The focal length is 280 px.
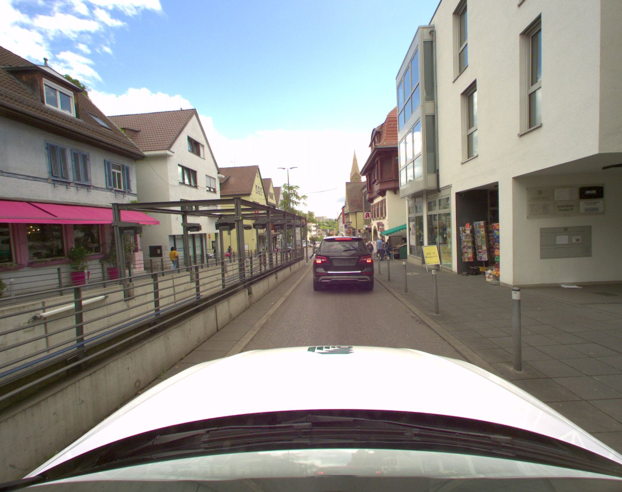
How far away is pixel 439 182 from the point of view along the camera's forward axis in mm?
11597

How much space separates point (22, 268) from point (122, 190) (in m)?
6.72

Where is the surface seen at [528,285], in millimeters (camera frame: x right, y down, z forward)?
(5816, 1052, 7109)

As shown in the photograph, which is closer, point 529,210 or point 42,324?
point 42,324

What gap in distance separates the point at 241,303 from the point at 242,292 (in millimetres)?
228

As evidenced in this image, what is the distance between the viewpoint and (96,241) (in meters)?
18.6

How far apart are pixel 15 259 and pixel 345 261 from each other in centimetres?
1277

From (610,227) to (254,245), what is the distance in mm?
38350

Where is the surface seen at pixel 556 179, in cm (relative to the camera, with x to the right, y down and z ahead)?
(644, -170, 688)

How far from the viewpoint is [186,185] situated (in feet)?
75.9

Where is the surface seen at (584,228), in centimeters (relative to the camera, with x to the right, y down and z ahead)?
(720, -44, 688)

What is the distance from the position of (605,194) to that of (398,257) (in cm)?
1476

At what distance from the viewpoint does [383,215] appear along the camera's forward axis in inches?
984

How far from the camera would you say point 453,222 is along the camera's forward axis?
10.5m

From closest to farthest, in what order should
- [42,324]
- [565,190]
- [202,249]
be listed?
[42,324] < [565,190] < [202,249]

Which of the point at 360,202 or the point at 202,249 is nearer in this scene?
the point at 202,249

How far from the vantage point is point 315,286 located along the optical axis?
340 inches

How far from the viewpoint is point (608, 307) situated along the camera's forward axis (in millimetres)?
4806

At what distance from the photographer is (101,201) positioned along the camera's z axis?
15.2m

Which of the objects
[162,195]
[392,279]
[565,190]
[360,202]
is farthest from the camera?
[360,202]

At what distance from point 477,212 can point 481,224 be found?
65 centimetres

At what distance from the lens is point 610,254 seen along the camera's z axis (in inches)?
271

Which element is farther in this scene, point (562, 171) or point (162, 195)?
point (162, 195)
